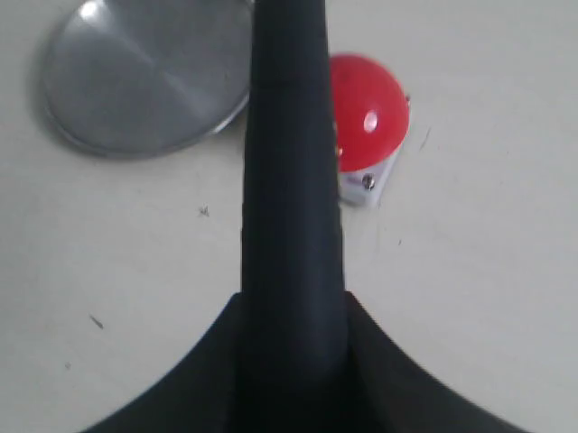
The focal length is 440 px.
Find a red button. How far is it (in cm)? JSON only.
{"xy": [370, 108], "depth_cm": 29.0}
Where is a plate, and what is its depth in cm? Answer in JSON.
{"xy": [145, 77], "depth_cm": 39.8}
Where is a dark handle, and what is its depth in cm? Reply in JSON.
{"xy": [291, 180], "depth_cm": 8.7}
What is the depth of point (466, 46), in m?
0.378
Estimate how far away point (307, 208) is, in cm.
8.6
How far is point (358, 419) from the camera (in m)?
0.066
